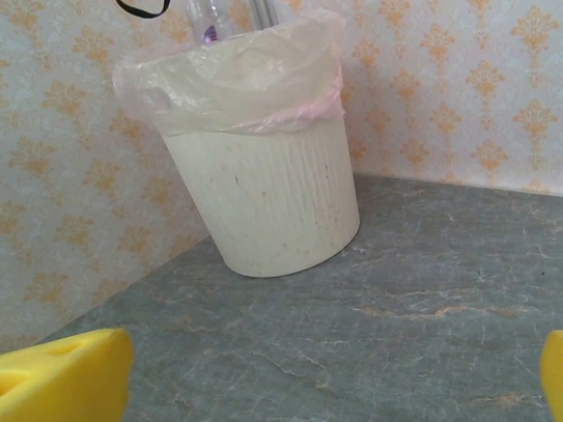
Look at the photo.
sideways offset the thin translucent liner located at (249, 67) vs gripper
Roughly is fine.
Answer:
Left by 4 in.
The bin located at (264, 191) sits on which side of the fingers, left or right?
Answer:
Left.
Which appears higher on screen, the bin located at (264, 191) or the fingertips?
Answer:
The bin located at (264, 191).
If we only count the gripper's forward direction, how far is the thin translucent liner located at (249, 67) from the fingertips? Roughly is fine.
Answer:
14 in.
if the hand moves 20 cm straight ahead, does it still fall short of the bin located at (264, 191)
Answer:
Yes.
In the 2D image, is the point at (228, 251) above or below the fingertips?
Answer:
Above.
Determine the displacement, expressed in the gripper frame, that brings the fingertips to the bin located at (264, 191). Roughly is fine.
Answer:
Left by 3 in, then down by 5 in, then forward by 15 in.
